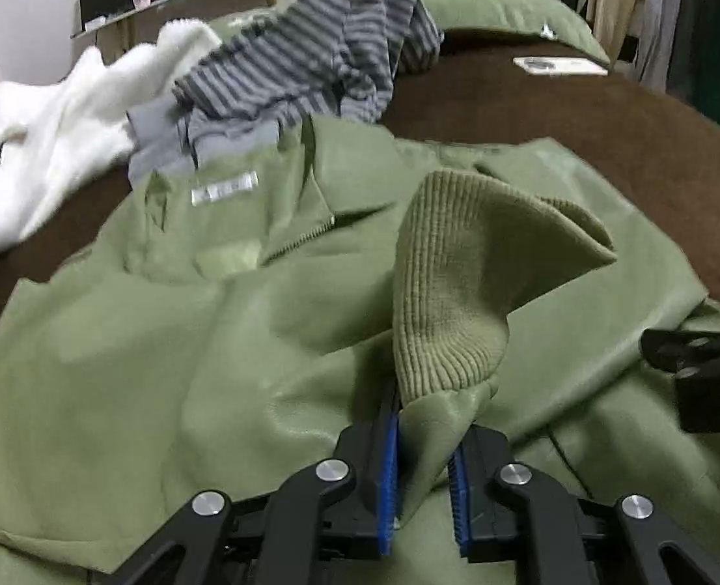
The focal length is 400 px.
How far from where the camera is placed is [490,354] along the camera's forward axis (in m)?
0.109

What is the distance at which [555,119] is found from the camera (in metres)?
0.408

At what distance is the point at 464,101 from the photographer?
460 millimetres

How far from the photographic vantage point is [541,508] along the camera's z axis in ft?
0.200

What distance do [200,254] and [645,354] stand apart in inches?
11.39

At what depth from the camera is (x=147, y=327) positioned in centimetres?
19.9

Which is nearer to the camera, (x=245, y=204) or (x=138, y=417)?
(x=138, y=417)

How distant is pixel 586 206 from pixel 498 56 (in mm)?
499

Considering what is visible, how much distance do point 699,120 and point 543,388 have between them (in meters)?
0.552

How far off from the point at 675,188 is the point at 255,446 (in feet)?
1.344

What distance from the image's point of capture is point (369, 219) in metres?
0.264

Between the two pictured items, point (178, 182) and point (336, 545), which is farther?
point (178, 182)

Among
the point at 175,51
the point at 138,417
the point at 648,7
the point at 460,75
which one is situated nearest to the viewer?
the point at 138,417

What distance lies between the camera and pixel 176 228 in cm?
30.1

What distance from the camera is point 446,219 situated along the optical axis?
106mm

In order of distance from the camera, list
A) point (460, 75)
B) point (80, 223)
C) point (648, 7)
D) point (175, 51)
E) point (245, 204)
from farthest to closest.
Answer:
point (648, 7)
point (460, 75)
point (175, 51)
point (80, 223)
point (245, 204)

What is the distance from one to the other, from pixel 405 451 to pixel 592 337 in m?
0.146

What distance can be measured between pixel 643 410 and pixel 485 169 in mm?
190

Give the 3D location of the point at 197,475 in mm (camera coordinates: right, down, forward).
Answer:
(-70, 75, 145)

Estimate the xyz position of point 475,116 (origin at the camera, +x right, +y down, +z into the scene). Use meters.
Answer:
(0.131, -0.209, 0.428)

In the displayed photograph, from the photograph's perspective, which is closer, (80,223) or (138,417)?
(138,417)

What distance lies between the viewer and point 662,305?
7.13 inches

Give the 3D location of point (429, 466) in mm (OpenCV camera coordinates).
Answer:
(16, 43, 91)
